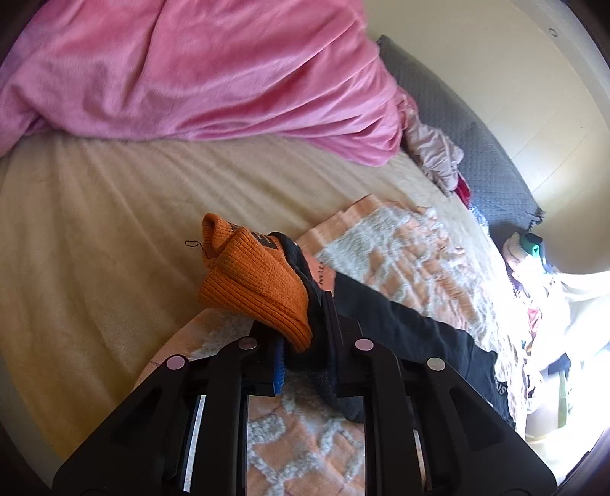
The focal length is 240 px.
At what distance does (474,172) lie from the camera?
1527 mm

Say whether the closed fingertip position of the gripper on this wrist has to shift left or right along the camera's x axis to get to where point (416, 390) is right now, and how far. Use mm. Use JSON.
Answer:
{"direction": "right", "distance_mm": 37}

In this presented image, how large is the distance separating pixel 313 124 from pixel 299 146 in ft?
0.206

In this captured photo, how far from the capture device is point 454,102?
1.423m

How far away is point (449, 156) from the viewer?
91.9 centimetres

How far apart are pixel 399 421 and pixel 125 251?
6.51 inches

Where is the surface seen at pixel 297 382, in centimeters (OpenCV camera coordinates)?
(-0.4, 9.1, 13.5)

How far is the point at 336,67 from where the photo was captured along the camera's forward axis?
21.0cm

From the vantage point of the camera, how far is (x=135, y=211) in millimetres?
142

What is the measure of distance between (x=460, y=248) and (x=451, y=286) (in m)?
0.270

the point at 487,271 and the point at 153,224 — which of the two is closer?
the point at 153,224

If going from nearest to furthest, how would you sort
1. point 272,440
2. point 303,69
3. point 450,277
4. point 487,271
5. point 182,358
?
point 182,358
point 272,440
point 303,69
point 450,277
point 487,271

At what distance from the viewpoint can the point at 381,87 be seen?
29.6 centimetres

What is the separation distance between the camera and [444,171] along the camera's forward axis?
3.039 feet

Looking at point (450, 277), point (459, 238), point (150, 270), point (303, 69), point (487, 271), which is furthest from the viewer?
point (487, 271)

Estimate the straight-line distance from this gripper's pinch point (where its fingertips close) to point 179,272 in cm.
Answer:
8.4

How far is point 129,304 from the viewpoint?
106 millimetres

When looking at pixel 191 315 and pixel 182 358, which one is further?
pixel 191 315

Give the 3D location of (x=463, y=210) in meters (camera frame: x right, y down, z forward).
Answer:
(0.967, -0.200, 1.177)

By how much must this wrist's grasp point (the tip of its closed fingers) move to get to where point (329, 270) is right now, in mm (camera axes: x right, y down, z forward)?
(24, -10, 84)

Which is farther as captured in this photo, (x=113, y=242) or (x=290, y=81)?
(x=290, y=81)

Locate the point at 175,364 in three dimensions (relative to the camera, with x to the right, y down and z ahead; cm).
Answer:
(-4.3, 4.0, 6.2)

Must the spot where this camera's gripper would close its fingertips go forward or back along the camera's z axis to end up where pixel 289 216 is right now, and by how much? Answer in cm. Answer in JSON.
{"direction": "forward", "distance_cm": 11.0}

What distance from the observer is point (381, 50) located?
58.46 inches

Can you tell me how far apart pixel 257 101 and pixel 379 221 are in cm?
21.0

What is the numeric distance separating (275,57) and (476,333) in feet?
1.810

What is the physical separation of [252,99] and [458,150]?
117.0 cm
